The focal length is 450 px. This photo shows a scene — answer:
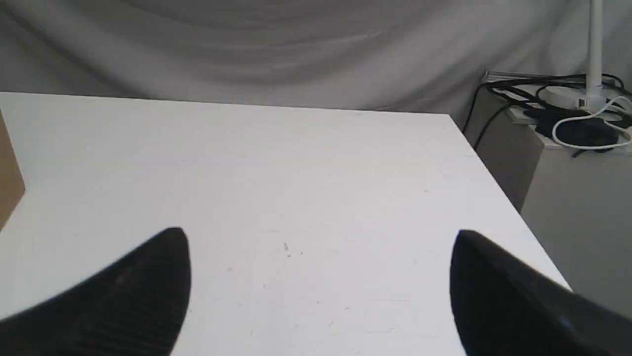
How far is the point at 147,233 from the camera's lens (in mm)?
424

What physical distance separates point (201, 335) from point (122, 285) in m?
0.274

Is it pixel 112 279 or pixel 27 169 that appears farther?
pixel 27 169

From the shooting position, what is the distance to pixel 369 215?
1.569 feet

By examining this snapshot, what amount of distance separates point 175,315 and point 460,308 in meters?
0.069

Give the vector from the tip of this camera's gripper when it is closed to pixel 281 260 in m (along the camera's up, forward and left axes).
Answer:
(-0.069, 0.285, 0.035)

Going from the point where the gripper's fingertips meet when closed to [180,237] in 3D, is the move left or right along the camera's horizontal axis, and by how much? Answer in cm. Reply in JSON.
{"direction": "left", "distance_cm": 3.5}

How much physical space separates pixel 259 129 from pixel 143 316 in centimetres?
54.7

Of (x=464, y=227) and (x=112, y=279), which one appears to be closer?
(x=112, y=279)

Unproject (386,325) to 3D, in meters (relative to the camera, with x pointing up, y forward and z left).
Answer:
(-0.135, 0.351, -0.052)

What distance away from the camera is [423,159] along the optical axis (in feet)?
1.945

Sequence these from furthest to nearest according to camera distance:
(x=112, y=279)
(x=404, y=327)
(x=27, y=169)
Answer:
(x=27, y=169), (x=404, y=327), (x=112, y=279)

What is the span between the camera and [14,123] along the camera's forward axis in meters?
0.591

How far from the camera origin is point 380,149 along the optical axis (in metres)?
0.611

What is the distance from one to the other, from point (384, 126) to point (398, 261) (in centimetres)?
29.4

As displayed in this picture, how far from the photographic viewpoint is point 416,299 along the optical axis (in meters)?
0.378

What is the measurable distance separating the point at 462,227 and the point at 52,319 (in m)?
0.446

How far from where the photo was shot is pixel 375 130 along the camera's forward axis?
2.160 feet

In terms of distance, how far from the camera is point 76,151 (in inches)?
21.40

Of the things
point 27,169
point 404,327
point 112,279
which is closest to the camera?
point 112,279

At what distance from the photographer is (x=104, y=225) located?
1.410ft

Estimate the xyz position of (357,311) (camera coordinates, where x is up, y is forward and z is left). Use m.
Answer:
(-0.128, 0.362, -0.030)

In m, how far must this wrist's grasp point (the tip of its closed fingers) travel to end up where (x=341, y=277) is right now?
0.285

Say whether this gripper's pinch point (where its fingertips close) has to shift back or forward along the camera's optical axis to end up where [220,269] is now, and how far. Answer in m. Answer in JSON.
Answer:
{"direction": "forward", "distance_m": 0.270}

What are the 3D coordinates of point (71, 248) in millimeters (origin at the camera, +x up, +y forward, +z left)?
(-85, 399, 219)

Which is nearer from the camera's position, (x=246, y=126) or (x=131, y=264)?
(x=131, y=264)

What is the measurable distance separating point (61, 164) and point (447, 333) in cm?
44.4
